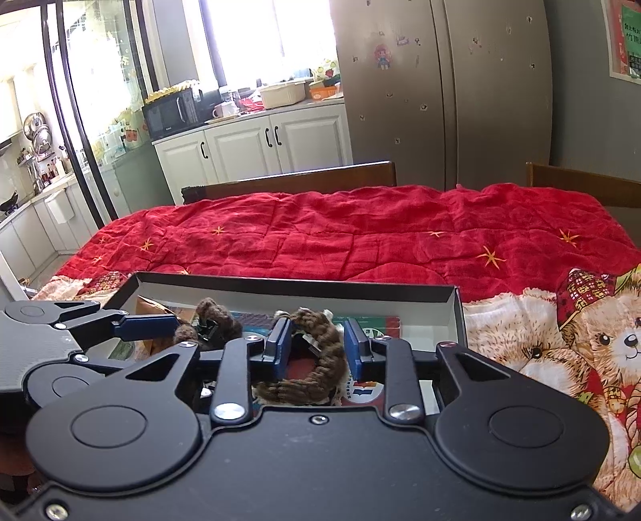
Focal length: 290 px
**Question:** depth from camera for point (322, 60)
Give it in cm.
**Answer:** 156.3 centimeters or so.

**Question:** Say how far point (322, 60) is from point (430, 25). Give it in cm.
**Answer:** 89.3 centimeters or so.

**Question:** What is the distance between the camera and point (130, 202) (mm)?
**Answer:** That's 1800 millimeters.

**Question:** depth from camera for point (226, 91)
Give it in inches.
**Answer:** Maybe 69.9 inches.

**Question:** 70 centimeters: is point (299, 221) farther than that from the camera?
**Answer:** No

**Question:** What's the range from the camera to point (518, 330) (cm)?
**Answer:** 18.7 centimeters, roughly.

